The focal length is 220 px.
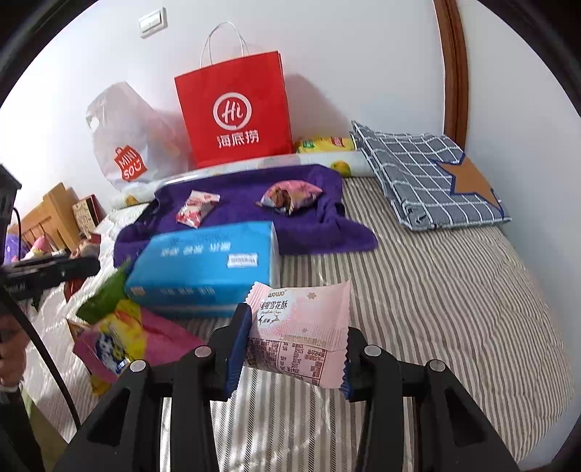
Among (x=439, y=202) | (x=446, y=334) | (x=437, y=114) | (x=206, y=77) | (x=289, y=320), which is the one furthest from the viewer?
(x=437, y=114)

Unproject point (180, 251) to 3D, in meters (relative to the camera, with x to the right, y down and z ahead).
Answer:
(-0.106, -0.001, 0.207)

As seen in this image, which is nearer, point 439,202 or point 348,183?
point 439,202

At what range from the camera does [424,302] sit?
0.648 ft

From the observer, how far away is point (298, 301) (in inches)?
4.01

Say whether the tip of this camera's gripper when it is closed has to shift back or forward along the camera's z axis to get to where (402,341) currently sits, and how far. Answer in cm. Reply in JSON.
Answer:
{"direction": "forward", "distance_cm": 4.2}

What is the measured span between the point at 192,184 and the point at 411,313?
1.453 feet

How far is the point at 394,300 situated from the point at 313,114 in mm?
493

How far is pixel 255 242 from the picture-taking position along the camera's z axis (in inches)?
8.13

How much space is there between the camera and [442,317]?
180 millimetres

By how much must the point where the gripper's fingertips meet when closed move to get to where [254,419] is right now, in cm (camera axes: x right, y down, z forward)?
(-2.6, 9.4, 0.9)

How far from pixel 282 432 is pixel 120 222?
0.533 meters

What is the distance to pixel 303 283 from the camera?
23.8cm

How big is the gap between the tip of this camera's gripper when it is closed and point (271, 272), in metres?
0.060

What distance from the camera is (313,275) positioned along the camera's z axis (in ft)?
0.810

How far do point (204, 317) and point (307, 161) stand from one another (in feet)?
1.101

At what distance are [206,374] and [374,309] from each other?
176 millimetres

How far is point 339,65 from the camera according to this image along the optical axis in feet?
1.295

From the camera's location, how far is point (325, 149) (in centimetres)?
45.1

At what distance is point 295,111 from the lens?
1.602 ft

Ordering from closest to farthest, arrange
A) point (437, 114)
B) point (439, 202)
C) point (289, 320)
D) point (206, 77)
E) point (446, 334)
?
point (289, 320), point (446, 334), point (439, 202), point (206, 77), point (437, 114)

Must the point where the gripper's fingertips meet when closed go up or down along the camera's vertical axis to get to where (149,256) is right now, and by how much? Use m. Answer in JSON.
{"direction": "up", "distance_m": 0.032}

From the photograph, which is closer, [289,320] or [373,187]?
[289,320]

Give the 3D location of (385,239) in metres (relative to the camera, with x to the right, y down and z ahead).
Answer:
(0.132, -0.017, 0.277)

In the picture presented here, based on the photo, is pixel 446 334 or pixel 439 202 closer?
pixel 446 334

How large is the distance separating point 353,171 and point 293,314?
1.266ft

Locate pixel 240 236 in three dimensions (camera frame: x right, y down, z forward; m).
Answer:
(-0.044, -0.015, 0.213)
